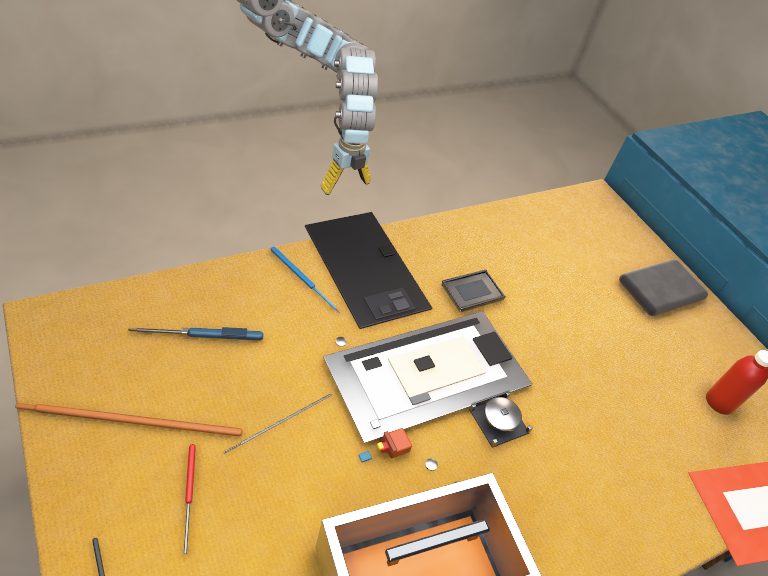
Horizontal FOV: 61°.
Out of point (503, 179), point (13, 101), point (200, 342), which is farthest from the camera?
point (503, 179)

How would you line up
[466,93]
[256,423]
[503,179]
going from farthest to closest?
[466,93], [503,179], [256,423]

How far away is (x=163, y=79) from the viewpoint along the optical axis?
10.211 feet

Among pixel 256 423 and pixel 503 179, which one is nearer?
pixel 256 423

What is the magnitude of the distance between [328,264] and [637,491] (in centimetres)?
96.0

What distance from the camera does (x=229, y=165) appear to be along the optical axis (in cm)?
316.2

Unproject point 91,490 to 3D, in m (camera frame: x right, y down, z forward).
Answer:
(-0.584, 0.404, 1.302)

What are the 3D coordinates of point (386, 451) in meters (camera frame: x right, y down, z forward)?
(0.006, 0.364, 1.450)

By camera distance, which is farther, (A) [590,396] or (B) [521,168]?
(B) [521,168]

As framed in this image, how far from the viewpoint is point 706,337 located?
187.1cm

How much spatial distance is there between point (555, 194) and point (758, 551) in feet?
3.943

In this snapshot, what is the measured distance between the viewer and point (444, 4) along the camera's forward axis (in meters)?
3.490

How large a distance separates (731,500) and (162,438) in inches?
51.28

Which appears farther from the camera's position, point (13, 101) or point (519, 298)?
point (13, 101)

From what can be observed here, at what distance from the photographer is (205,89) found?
324.7 cm

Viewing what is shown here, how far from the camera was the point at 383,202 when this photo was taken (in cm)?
316.8

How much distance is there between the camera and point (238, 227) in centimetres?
289.4

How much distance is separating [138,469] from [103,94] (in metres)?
2.266

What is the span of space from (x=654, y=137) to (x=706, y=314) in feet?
2.060

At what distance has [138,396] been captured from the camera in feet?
4.773

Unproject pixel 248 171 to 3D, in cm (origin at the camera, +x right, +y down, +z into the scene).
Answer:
(-65.6, -56.4, 315.5)

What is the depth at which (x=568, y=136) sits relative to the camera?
3.833 meters

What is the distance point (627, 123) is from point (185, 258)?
9.187 ft
